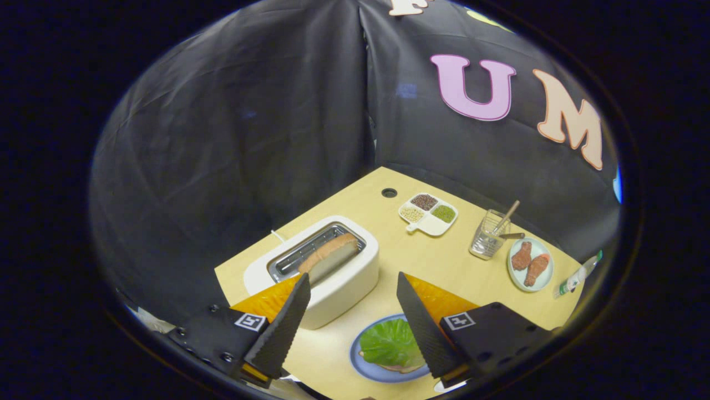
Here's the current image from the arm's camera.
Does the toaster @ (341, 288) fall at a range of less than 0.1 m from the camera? No
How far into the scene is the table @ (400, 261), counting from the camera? About 0.416 m
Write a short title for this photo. Robot Gripper at a Sandwich Station
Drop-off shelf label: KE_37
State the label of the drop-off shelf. KE_37
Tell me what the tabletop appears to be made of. It looks like light-coloured wood or a wood-effect laminate.
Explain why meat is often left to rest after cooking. Resting helps the meat hold on to its juices, so it stays moister when cut.
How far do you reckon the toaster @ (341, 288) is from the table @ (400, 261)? About 0.233 m
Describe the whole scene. A pale table set against black curtains holds a white toaster with a slice of bread in it, a blue-rimmed plate with green leaves, a sectioned white dish, a glass with utensils and a plate of brown patty-like food. Colourful letters, including a U and an M, are fixed to the dark backdrop. Two gripper fingers with black and orange parts reach in from the bottom of the view.
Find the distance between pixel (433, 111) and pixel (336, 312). About 0.769 m
